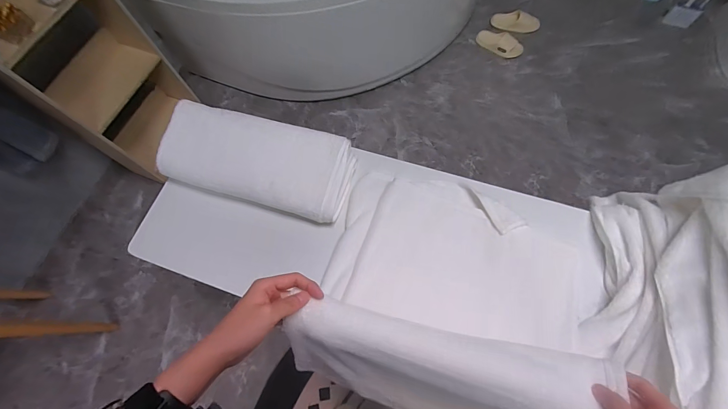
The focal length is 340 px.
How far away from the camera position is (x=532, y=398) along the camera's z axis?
384 millimetres

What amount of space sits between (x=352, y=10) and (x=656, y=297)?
5.947 ft

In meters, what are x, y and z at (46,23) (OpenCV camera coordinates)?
(-0.931, -0.532, 0.982)

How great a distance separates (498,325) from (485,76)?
1556mm

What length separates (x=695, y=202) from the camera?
59.6cm

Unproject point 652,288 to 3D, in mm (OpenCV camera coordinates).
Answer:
(500, 145, 581)

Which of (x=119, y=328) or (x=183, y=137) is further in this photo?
(x=119, y=328)

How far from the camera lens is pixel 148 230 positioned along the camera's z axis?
740 mm

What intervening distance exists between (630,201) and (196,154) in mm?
936

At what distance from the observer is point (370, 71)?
198.2 cm

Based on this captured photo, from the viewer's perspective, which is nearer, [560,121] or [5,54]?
[5,54]

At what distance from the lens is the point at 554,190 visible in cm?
153.0

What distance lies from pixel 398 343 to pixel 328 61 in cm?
182.3

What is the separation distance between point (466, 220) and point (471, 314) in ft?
0.605

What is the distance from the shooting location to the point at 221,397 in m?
1.275

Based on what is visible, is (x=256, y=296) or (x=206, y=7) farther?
(x=206, y=7)

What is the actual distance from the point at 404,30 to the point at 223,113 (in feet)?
4.834

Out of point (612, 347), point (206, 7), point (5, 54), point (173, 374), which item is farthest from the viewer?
point (206, 7)

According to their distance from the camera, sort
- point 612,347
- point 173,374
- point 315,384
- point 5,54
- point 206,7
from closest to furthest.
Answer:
point 173,374
point 612,347
point 5,54
point 315,384
point 206,7

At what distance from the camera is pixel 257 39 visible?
5.752ft

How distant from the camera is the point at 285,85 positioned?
1924mm

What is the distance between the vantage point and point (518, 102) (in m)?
1.727

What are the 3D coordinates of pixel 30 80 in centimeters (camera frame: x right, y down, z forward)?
(-100.3, -37.3, 100.8)
